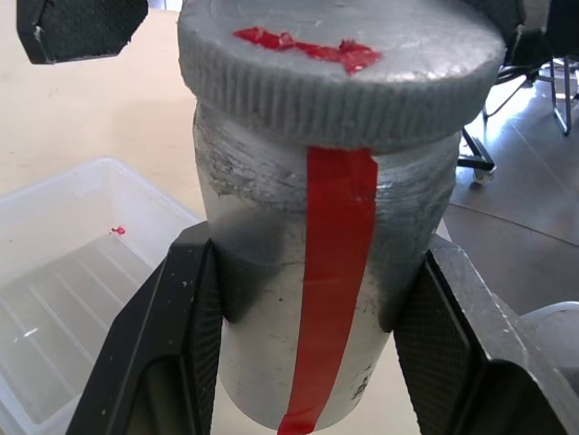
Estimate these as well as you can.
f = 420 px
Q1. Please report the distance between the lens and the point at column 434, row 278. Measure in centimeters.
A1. 7.1 centimeters.

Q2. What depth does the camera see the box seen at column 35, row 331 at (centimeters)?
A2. 17.8 centimeters.

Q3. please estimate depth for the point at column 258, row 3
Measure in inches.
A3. 2.5 inches.

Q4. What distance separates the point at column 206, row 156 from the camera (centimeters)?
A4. 6.5 centimeters.

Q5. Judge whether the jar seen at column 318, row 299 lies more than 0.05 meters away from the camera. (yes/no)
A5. Yes.

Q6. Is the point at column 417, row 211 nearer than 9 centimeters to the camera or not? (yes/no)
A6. Yes.

